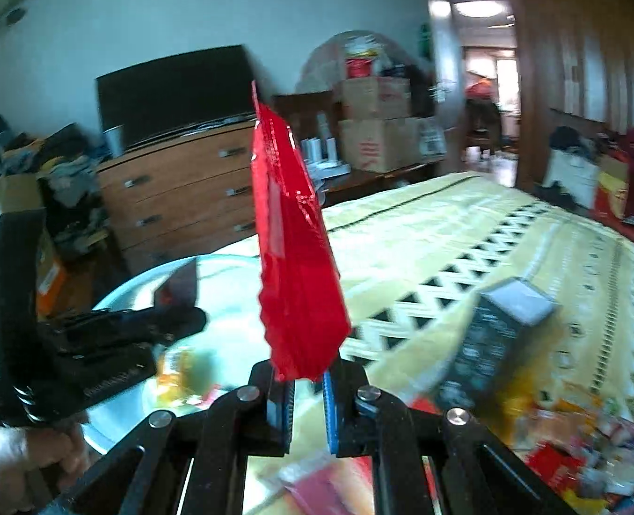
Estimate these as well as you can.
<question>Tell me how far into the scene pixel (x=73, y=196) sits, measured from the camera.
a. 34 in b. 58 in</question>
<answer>a. 34 in</answer>
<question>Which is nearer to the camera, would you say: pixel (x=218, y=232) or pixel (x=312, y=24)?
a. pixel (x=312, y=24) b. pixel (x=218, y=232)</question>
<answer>b. pixel (x=218, y=232)</answer>
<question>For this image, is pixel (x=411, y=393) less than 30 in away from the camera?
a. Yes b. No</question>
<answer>a. Yes</answer>
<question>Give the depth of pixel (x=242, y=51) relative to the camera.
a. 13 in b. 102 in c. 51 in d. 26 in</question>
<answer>c. 51 in</answer>
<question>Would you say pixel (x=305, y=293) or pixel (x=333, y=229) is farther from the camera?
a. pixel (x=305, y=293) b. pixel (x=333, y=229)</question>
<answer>b. pixel (x=333, y=229)</answer>
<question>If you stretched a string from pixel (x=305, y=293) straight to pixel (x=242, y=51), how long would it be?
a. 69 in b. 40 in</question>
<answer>a. 69 in</answer>
